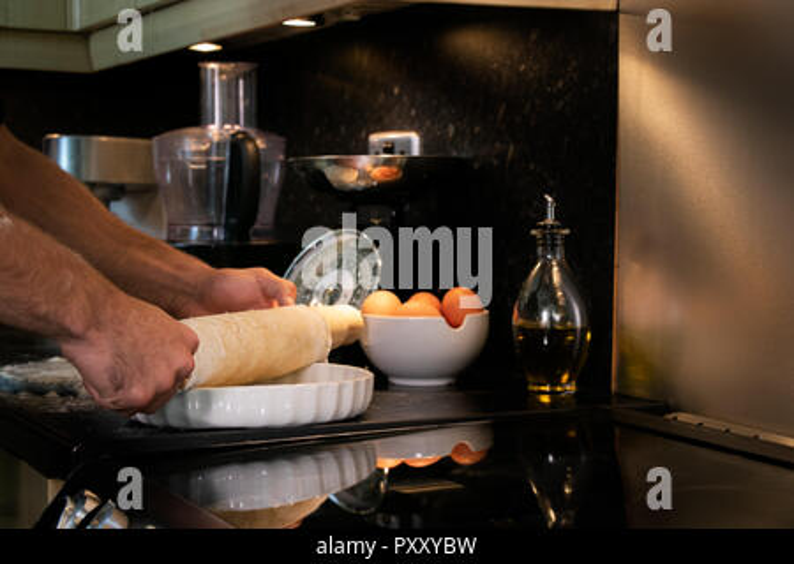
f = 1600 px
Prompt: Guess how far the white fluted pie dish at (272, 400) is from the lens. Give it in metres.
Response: 1.61 m

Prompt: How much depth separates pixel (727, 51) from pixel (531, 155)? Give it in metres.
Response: 0.32 m

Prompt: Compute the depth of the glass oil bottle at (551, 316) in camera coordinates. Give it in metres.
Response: 1.84 m

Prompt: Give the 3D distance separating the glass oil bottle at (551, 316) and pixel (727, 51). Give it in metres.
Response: 0.36 m

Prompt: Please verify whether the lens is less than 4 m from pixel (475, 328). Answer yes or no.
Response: Yes

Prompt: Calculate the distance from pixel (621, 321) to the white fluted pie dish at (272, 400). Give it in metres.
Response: 0.50 m

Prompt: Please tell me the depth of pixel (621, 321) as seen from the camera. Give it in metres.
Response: 1.91 m

